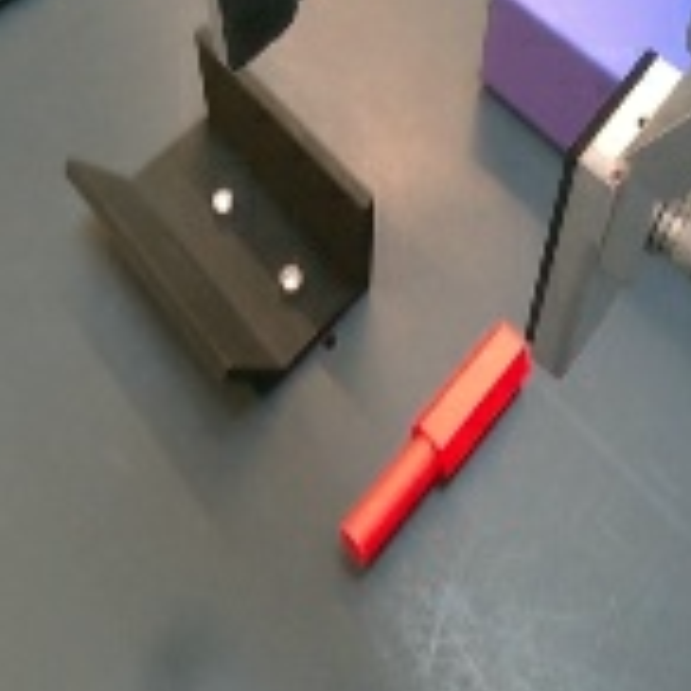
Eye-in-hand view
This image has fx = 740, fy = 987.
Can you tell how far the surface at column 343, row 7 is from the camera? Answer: 44.2 cm
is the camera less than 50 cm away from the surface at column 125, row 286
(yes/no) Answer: yes
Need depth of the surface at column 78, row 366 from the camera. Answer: 34.1 cm
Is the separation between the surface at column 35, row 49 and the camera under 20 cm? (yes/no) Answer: no
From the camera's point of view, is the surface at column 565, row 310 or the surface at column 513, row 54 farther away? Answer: the surface at column 513, row 54
